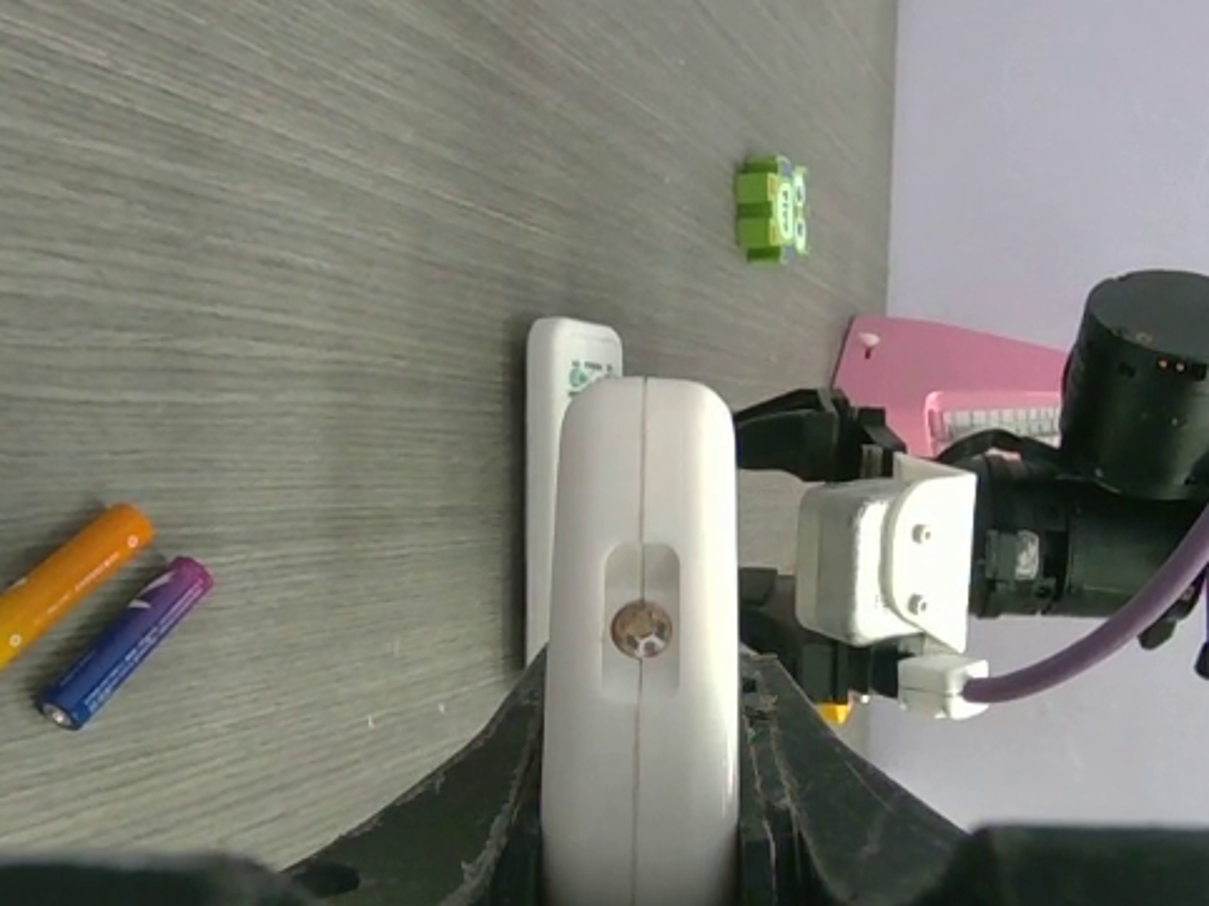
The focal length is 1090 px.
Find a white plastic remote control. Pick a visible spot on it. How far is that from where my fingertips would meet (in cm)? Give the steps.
Where the fingertips would meet: pixel (659, 661), depth ≈ 14.9 cm
White plastic remote control: pixel (640, 726), depth ≈ 9.7 cm
Forward = object depth − fingertip depth = 9.7 − 14.9 = -5.2 cm
Right of the fingertips ≈ -0.1 cm
Down from the fingertips ≈ -0.1 cm
Total distance = √(forward² + right² + down²) = √((-5.2)² + (-0.1)² + (-0.1)²) = 5.2 cm
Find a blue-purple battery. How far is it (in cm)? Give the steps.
Position in the image: (94, 676)
Edges: (53, 720), (200, 565)
Apparent span = √((200 − 53)² + (720 − 565)²) = 214 px
Physical span ≈ 4.3 cm
Depth = focal length × physical span / apparent span = 1090 × 4.3 / 214 = 21.9 cm
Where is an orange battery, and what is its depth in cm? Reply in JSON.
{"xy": [21, 613], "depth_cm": 20.2}
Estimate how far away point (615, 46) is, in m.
0.429
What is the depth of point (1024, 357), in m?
0.723
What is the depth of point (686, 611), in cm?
10.0
